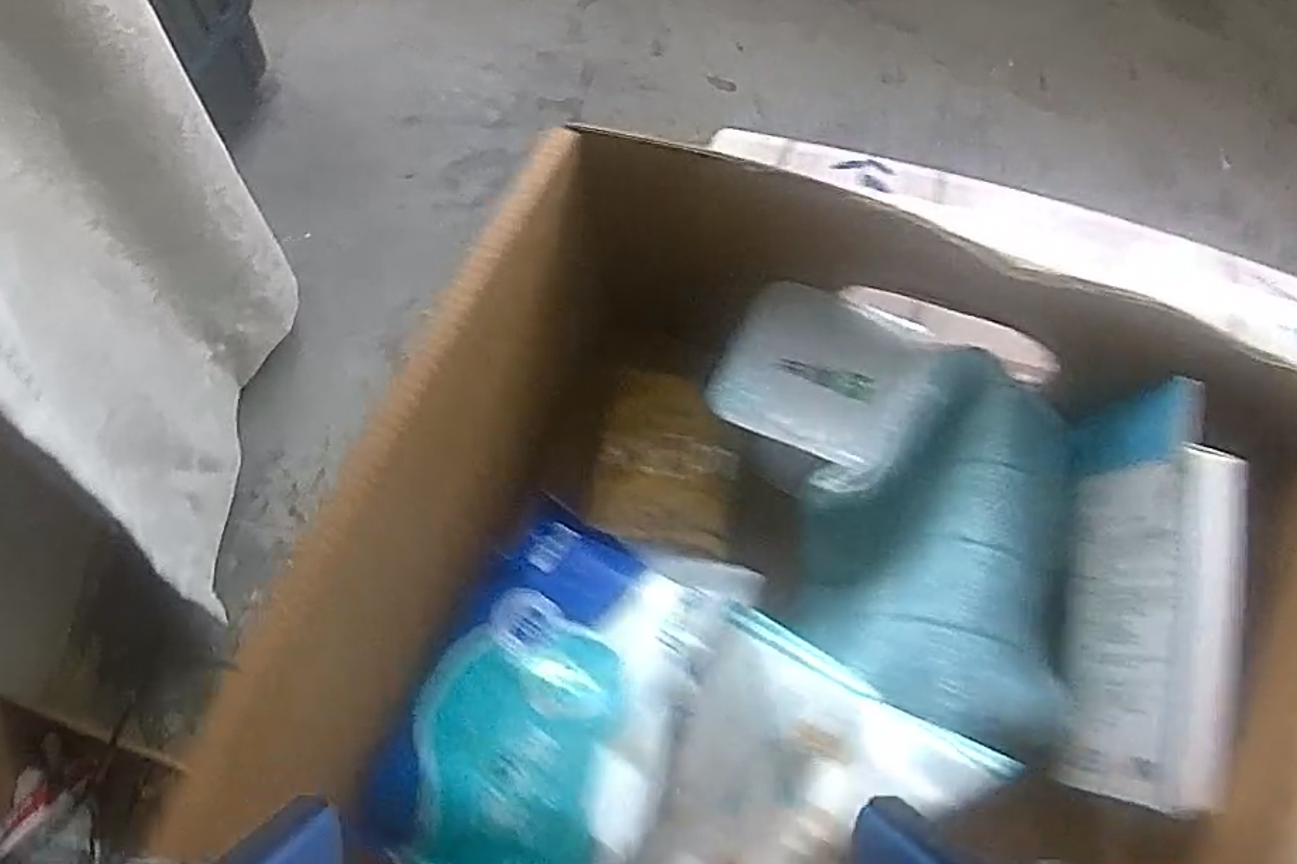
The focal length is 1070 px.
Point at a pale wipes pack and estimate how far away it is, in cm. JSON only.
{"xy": [814, 386], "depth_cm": 34.5}
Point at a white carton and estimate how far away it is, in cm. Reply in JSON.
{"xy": [1152, 626], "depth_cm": 29.3}
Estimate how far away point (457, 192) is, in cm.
104.1
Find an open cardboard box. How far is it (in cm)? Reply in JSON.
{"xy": [447, 400], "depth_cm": 32.4}
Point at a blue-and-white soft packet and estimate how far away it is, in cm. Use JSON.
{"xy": [518, 725], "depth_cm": 31.5}
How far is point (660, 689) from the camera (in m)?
0.31
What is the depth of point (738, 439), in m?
0.37
